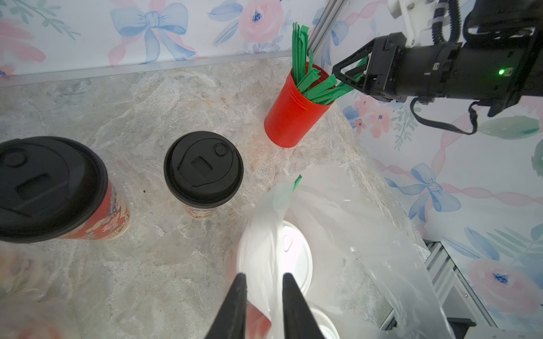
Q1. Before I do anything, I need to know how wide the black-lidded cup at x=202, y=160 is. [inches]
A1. Looks like 3.3 inches.

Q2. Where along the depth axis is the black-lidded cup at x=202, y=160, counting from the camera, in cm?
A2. Estimated at 21.2 centimetres.

